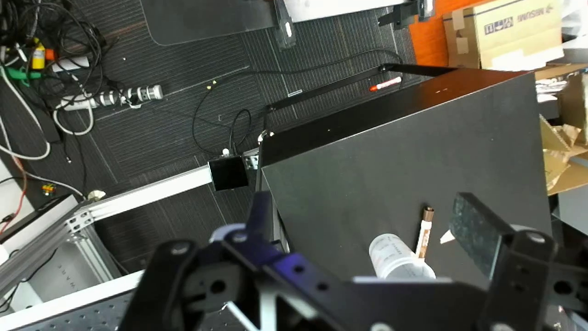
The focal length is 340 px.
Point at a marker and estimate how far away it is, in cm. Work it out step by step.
Position in the image: (397, 79)
Edges: (369, 90), (401, 79)
Size in the image = √((401 - 369)² + (90 - 79)²) = 34 px
Physical size ≈ 12.6 cm
Distance = focal length · physical size / size in the image = 340 · 12.6 / 34 = 126.0 cm
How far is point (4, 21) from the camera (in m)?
1.06
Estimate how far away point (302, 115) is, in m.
1.29
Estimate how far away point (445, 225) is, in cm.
66.3
